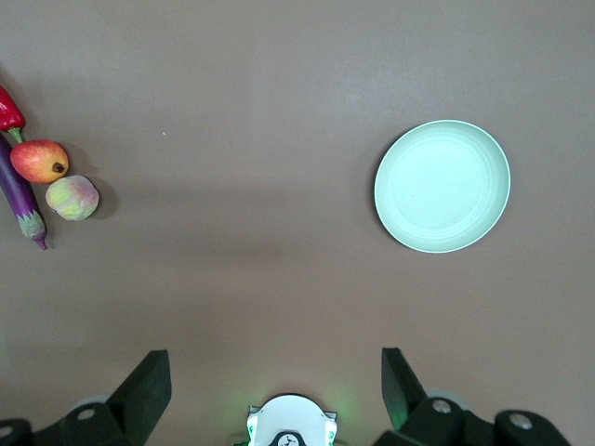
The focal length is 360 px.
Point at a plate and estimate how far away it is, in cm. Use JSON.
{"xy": [442, 178], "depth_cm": 61.2}
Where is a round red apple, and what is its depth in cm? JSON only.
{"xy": [40, 160], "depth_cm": 59.8}
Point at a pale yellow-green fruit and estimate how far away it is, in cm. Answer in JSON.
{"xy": [71, 195], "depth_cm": 60.3}
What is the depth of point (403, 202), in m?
0.625
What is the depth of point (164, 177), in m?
0.643
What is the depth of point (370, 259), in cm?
66.0
